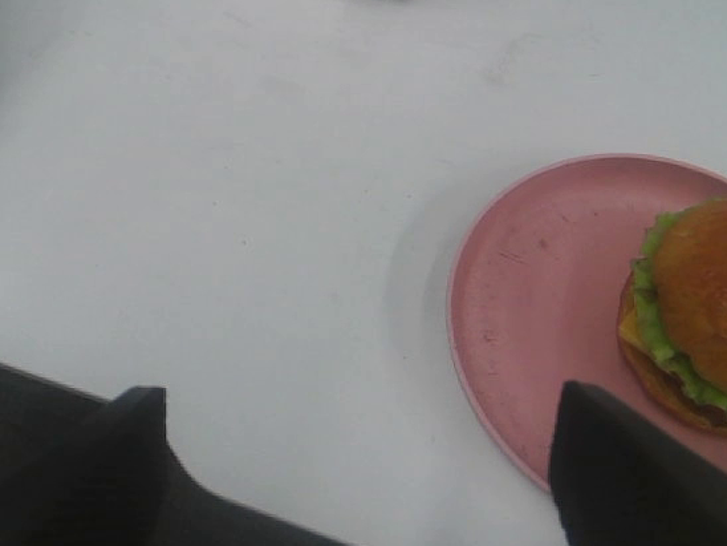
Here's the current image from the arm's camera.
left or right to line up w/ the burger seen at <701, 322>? right
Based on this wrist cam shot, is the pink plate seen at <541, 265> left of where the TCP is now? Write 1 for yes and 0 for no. 0
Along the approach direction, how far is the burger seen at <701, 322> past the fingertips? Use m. roughly 0.143 meters
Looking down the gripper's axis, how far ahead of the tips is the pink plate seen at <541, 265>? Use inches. roughly 9.6 inches
